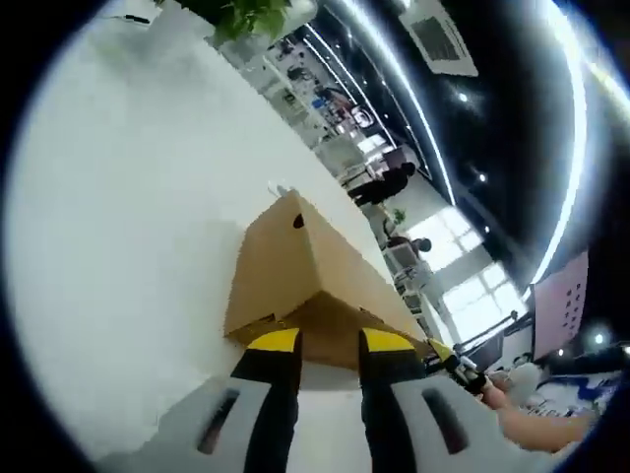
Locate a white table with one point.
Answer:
[128,227]

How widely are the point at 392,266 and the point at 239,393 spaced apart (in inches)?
124.54

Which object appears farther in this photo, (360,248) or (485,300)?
(485,300)

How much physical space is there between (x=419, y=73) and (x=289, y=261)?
3.81 metres

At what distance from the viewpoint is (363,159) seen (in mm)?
2243

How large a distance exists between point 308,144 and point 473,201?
3.97 metres

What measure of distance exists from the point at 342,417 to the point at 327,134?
117.02 inches

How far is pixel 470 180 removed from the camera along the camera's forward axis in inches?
142.95

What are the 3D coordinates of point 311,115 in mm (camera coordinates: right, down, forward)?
(-210, -1738, 2536)

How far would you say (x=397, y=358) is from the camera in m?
0.08

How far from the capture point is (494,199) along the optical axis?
3050 millimetres

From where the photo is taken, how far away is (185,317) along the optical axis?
0.14 meters

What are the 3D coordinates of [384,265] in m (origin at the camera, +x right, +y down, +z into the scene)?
(0.271, 0.119, 0.943)

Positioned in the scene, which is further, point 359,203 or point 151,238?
point 359,203

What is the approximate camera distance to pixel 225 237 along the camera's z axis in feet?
0.75

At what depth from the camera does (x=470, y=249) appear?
4.26 metres

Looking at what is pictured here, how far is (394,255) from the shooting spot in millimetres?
2948

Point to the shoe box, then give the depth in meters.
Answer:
[295, 286], 0.132 meters
